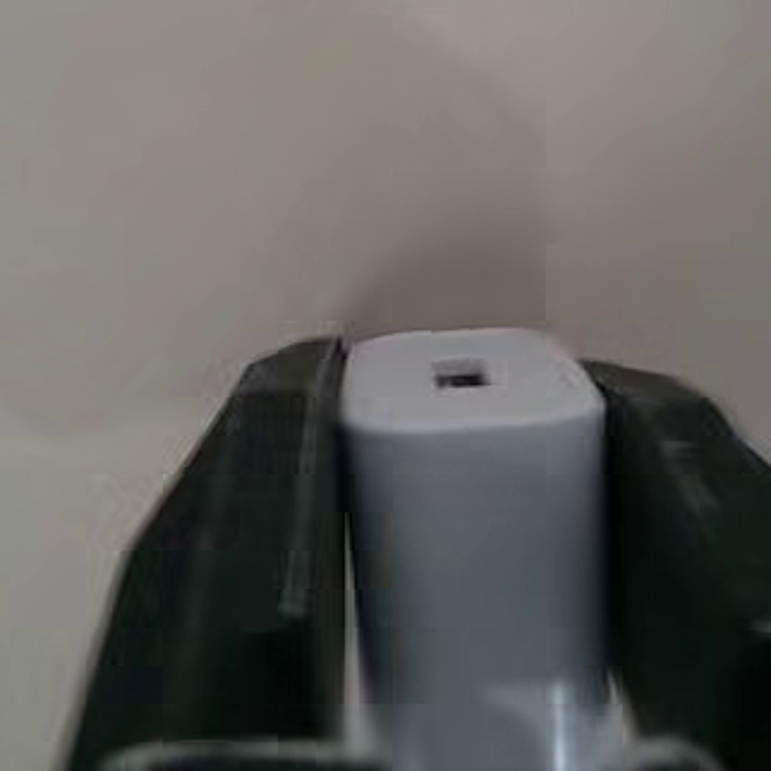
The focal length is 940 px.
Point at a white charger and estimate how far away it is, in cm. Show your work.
Position in the image: (472, 499)
Edge pixels: (356, 578), (603, 576)
Apparent size = √((603 − 356)² + (578 − 576)²) = 247 px
Actual size ≈ 2.1 cm
Distance = focal length × actual size / apparent size = 940 × 2.1 / 247 = 8.0 cm
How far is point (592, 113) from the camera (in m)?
0.104
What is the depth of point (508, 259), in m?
0.107
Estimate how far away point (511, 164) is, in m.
0.105
